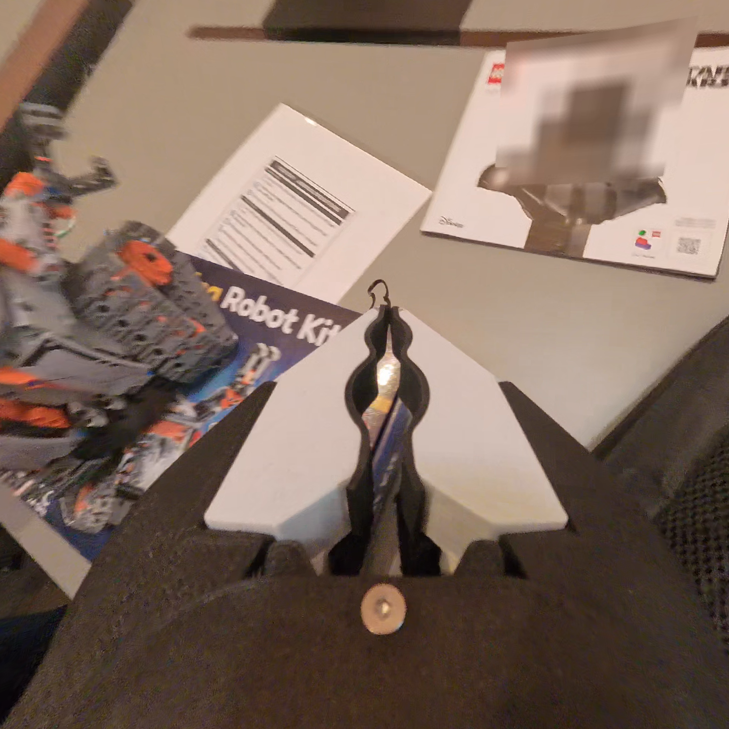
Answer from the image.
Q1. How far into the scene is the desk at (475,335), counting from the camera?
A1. 26.8 cm from the camera.

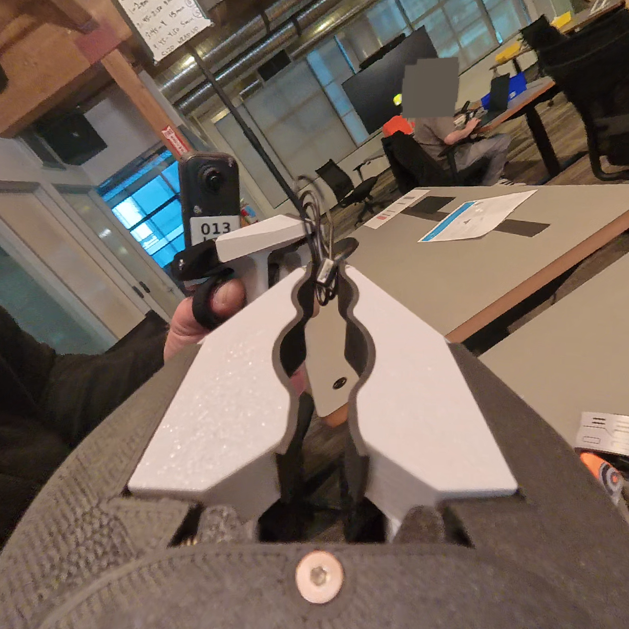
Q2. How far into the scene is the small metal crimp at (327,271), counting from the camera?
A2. 14.7 cm from the camera.

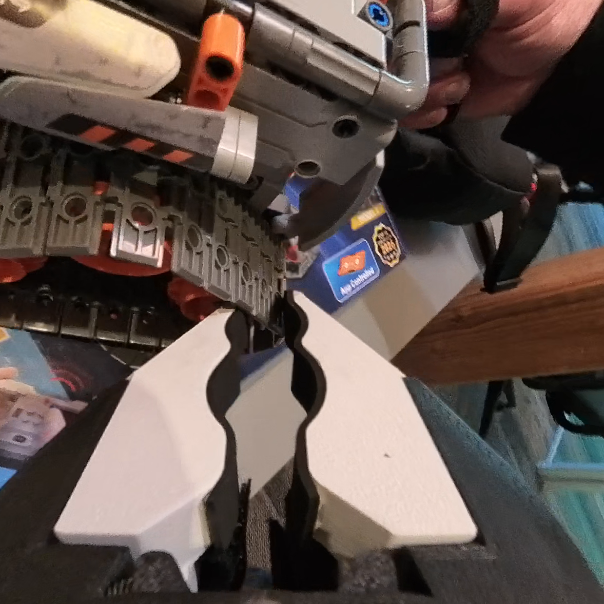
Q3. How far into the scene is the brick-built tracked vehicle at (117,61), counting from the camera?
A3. 7.0 cm from the camera.

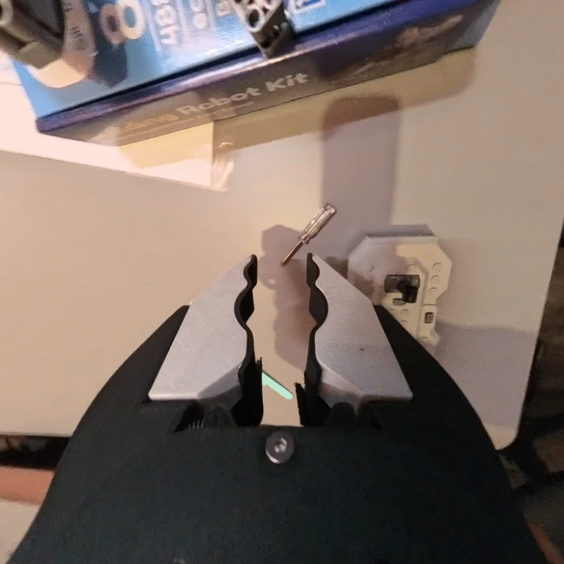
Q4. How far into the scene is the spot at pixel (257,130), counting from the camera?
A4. 16.4 cm from the camera.

